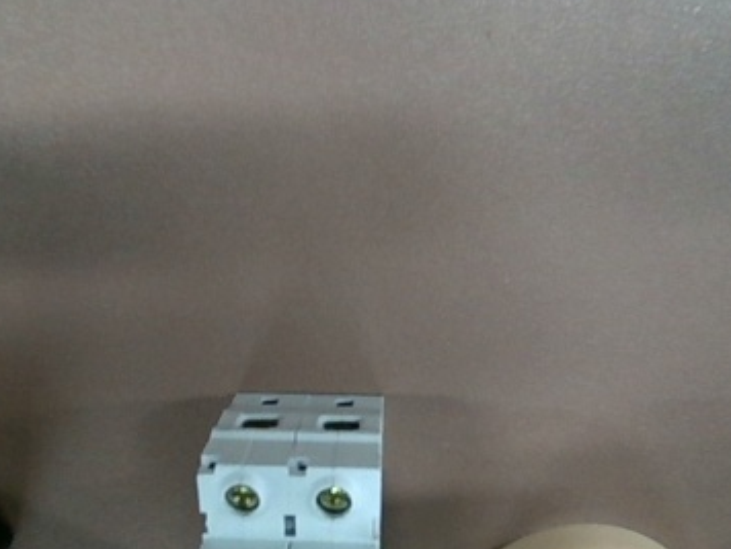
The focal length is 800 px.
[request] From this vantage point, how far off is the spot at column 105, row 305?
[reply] Roughly 7.3 in.
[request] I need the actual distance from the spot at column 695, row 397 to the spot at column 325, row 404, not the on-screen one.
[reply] Roughly 3.4 in.
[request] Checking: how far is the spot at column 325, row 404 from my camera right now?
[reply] Roughly 7.1 in.
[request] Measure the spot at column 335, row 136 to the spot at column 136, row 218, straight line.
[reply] Roughly 1.9 in.
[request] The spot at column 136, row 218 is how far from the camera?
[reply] Roughly 7.1 in.
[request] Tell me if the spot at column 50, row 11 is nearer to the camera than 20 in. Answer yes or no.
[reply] Yes.
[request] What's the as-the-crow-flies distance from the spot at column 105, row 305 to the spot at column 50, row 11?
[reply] Roughly 2.5 in.
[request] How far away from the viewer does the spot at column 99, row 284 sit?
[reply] Roughly 7.2 in.
